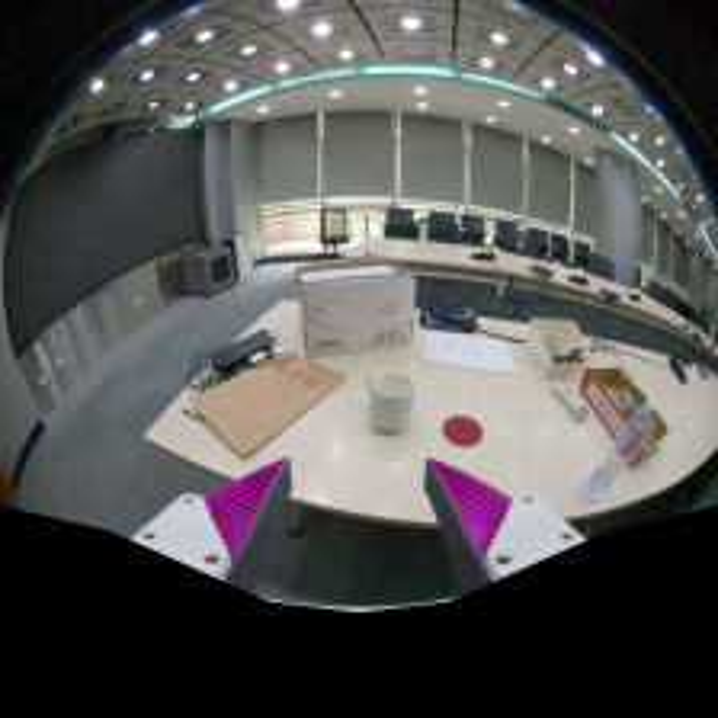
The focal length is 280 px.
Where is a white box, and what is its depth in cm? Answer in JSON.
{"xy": [357, 309], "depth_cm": 74.9}
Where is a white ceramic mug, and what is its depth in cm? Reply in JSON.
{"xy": [392, 402], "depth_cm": 51.4}
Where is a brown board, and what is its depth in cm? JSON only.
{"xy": [264, 402], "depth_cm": 63.5}
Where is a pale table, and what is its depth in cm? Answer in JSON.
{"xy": [322, 450], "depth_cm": 52.7}
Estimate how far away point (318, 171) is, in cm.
434.4
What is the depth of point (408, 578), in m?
0.856
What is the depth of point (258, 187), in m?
4.323
